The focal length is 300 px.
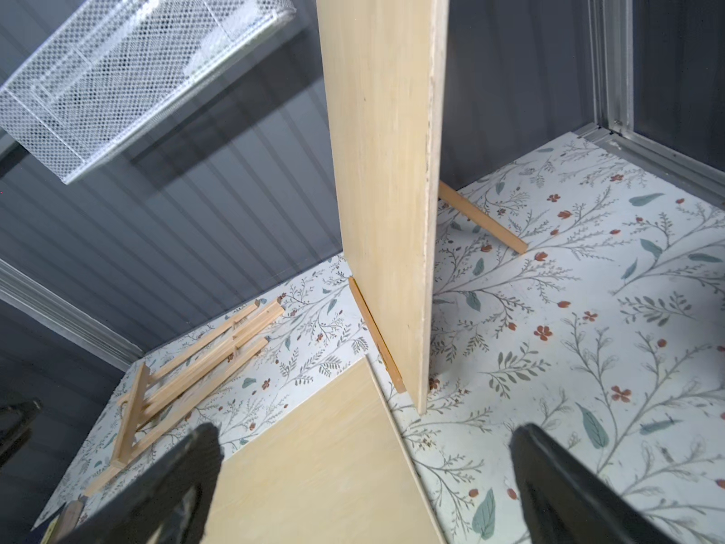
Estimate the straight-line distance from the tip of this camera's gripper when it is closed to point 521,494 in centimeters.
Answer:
5.0

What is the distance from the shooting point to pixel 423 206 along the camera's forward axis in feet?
0.585

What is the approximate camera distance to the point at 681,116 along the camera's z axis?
0.381m

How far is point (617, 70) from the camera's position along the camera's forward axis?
0.437 meters

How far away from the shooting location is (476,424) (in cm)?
29.4

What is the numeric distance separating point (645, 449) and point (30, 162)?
902mm

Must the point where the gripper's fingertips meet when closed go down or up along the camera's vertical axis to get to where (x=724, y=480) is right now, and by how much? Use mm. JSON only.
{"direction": "down", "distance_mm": 78}

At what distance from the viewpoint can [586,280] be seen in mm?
329

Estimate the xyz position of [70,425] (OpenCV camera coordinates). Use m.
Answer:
(-0.648, 0.316, 0.696)

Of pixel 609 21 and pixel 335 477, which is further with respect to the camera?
pixel 609 21

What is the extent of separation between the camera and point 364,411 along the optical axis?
1.170ft

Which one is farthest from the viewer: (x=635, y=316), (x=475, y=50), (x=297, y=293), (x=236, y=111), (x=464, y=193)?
(x=297, y=293)

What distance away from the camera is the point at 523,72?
0.466 meters

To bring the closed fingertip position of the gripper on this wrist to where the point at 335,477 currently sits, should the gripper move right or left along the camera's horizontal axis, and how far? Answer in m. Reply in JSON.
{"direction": "left", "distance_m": 0.031}

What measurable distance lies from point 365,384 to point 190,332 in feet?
1.994

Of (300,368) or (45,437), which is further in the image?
(45,437)

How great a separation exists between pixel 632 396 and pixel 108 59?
63.4 centimetres

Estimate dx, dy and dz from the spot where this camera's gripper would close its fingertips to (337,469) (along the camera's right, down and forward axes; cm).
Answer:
(-2.9, 14.8, 23.3)

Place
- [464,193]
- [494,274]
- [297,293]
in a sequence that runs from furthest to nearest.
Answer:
1. [297,293]
2. [464,193]
3. [494,274]

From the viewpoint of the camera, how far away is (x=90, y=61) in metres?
0.367

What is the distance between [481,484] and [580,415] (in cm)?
10.1

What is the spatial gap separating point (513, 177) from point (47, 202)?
0.853 meters

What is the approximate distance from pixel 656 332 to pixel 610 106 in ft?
1.272

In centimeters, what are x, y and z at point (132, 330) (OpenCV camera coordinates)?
(-58.6, 13.8, 79.4)

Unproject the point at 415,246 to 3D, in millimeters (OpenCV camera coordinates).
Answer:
(35, -16, 204)

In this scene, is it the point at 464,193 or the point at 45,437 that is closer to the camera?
the point at 464,193

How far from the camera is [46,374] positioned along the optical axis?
69.4cm
